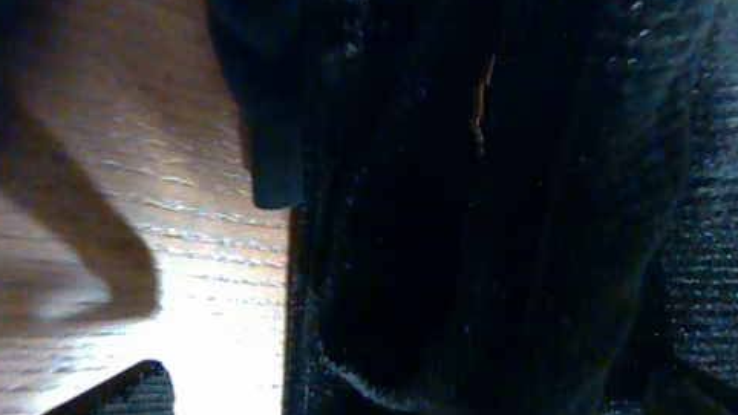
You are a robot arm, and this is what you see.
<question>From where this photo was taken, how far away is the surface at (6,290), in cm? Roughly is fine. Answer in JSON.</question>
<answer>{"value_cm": 10}</answer>
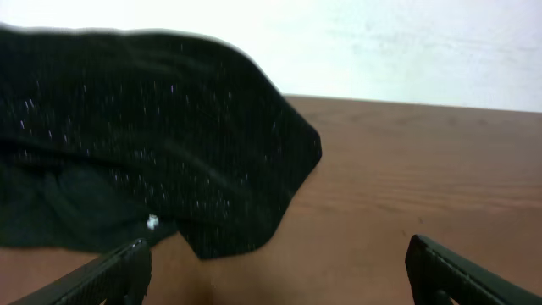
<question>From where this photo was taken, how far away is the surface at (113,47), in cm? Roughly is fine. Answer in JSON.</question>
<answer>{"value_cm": 31}</answer>
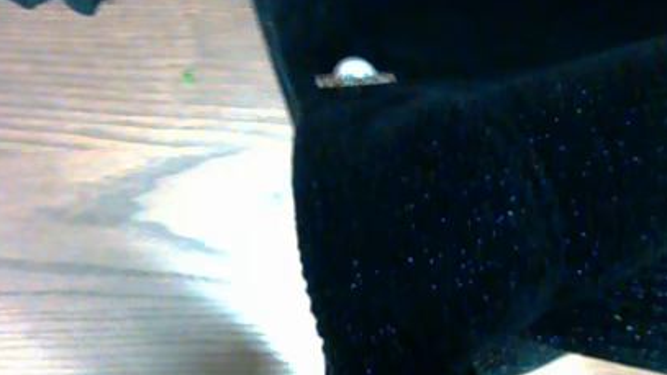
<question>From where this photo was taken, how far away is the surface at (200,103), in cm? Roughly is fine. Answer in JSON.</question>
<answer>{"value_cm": 32}</answer>
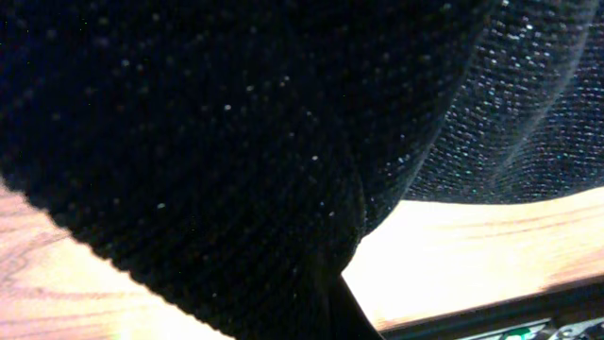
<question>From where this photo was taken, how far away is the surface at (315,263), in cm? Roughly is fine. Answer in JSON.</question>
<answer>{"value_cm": 8}</answer>
